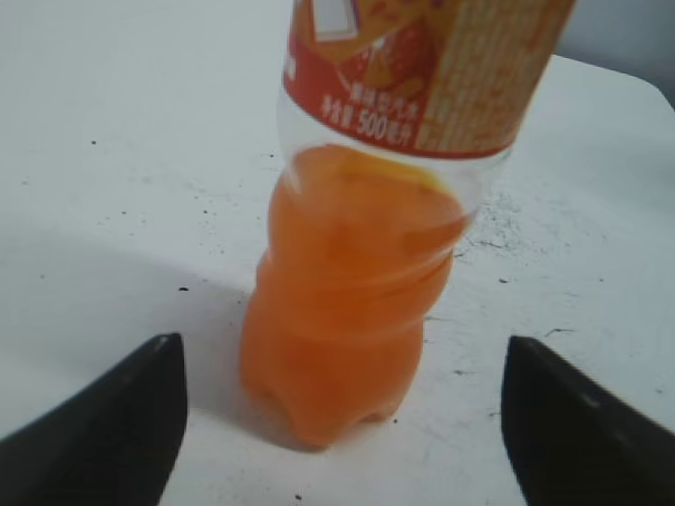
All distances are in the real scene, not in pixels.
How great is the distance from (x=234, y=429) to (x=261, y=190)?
0.139 meters

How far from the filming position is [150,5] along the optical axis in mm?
460

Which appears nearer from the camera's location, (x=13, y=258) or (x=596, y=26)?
(x=13, y=258)

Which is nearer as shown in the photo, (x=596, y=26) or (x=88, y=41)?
(x=88, y=41)

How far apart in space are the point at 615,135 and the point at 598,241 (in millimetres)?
170

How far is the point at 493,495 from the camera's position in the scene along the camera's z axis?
18.3 centimetres

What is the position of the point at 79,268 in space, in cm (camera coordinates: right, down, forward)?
(-10.4, 0.6, 22.2)

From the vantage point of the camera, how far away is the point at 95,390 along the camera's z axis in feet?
0.289

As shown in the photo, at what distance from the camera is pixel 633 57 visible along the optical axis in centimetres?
58.3

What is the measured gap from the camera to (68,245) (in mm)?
230

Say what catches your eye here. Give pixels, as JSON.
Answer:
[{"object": "orange label", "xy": [443, 58]}, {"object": "meinianda bottle", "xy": [360, 280]}]

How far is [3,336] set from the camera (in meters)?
0.191

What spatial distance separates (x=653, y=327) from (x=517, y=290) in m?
0.067

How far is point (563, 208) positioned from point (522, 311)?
0.360ft

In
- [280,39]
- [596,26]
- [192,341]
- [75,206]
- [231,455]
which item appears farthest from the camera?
[596,26]

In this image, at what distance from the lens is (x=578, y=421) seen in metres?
0.087

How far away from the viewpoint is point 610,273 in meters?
0.295

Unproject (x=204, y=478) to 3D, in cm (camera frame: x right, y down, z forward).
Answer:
(-4.0, 6.7, 16.8)
